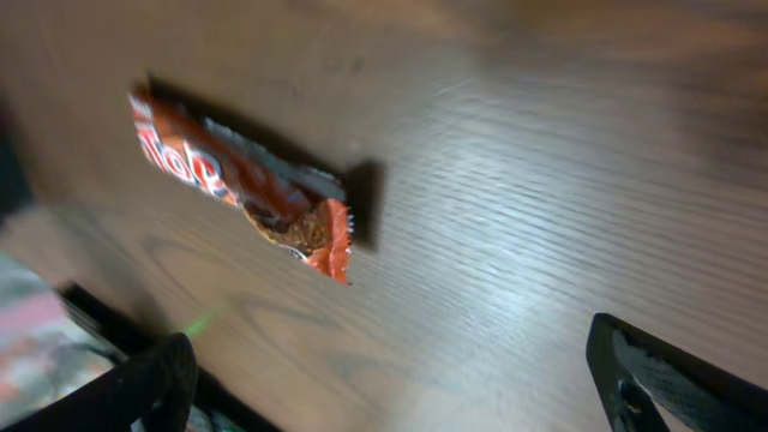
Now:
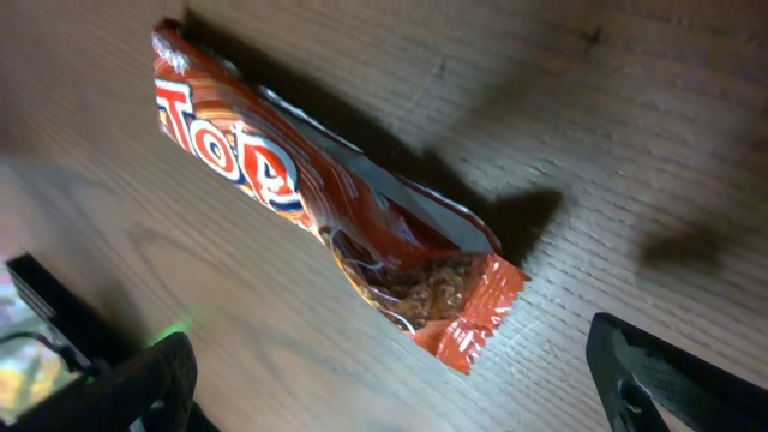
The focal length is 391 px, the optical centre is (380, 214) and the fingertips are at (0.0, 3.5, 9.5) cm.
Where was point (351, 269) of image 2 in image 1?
[255, 221]
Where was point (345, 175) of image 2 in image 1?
[256, 167]
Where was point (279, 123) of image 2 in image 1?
[211, 139]
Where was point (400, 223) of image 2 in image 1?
[296, 193]
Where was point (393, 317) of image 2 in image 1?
[288, 249]
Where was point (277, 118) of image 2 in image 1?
[209, 137]
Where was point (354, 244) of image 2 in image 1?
[258, 207]
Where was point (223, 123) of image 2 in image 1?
[177, 145]
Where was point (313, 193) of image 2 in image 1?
[231, 180]
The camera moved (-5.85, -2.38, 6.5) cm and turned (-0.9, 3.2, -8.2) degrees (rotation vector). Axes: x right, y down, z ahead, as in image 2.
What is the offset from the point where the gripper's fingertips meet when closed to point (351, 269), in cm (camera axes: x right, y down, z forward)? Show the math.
Same point in image 1: (255, 221)
Lens distortion: small
Without the rotation = (255, 221) rotated by (0.9, -3.2, 8.2) degrees = (231, 195)
Shift in x = 231 - 351 = -120 px
Pixels from centre = 231 - 380 = -149 px
Depth = (focal length * move right - pixels from centre * move ahead) / shift = (391 * (-5.85) - (-149) * 6.5) / (-120) = (-2287.35 - (-968.5)) / (-120) = -1318.85 / (-120) = 11.0 cm
Right of the camera = (x - centre x) * depth / focal length = (351 - 380) * 11.0 / 391 = -0.8 cm
Down from the camera = (y - centre y) * depth / focal length = (269 - 214) * 11.0 / 391 = 1.5 cm
Offset = (right, down, depth) - fingertips = (-0.8, 1.5, 11.0) - (0.0, 3.5, 9.5) = (-0.8, -2.0, 1.5) cm
Between the fingers? no
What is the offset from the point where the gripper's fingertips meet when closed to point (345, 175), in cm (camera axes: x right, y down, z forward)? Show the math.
Same point in image 1: (256, 167)
Lens distortion: small
Without the rotation = (256, 167) rotated by (0.9, -3.2, 8.2) degrees = (240, 141)
Shift in x = 240 - 345 = -105 px
Pixels from centre = 240 - 380 = -140 px
Depth = (focal length * move right - pixels from centre * move ahead) / shift = (391 * (-5.85) - (-140) * 6.5) / (-105) = (-2287.35 - (-910)) / (-105) = -1377.35 / (-105) = 13.1 cm
Right of the camera = (x - centre x) * depth / focal length = (345 - 380) * 13.1 / 391 = -1.2 cm
Down from the camera = (y - centre y) * depth / focal length = (175 - 214) * 13.1 / 391 = -1.3 cm
Offset = (right, down, depth) - fingertips = (-1.2, -1.3, 13.1) - (0.0, 3.5, 9.5) = (-1.2, -4.8, 3.6) cm
Between the fingers? no
